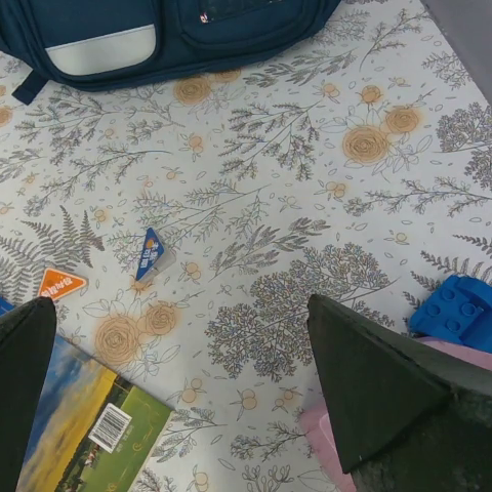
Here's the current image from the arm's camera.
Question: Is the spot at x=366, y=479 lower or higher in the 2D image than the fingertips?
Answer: In the 2D image, the spot at x=366, y=479 appears lower than the fingertips.

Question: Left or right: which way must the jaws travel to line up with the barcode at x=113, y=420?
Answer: The barcode at x=113, y=420? left.

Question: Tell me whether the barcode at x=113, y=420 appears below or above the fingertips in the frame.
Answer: In the frame, the barcode at x=113, y=420 is below the fingertips.

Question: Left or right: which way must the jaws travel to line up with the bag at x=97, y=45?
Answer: The bag at x=97, y=45? left.

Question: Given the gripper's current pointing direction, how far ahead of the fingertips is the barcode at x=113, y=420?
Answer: The barcode at x=113, y=420 is 3.9 cm ahead.

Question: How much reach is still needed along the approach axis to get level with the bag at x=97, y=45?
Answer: 34.7 cm more.

